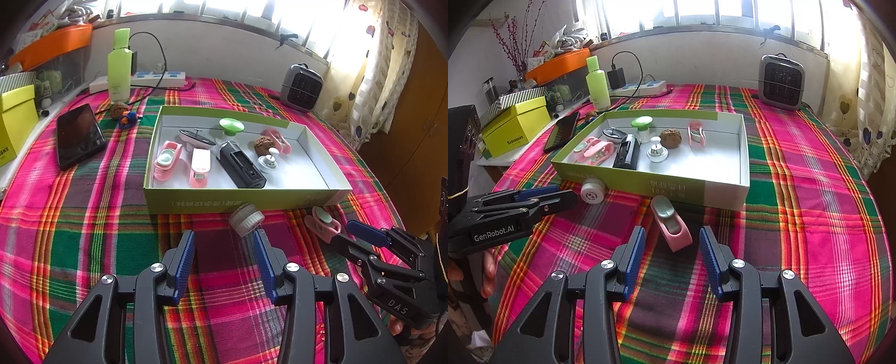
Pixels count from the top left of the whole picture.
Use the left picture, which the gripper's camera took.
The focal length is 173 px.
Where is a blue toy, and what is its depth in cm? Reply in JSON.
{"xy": [127, 118], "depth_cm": 20.5}
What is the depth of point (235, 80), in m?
0.543
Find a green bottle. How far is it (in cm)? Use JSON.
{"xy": [119, 70], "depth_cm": 21.1}
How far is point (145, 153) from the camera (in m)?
0.189
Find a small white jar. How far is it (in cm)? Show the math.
Position in the image: (246, 218)
Edge pixels: (233, 229), (257, 209)
Apparent span = √((257 - 233)² + (229 - 209)²) = 31 px
Physical span ≈ 2.5 cm
Distance from the camera = focal length × physical span / apparent span = 173 × 2.5 / 31 = 14.0 cm
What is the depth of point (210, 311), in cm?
10.4
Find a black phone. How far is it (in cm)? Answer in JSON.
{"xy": [80, 136], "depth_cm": 17.0}
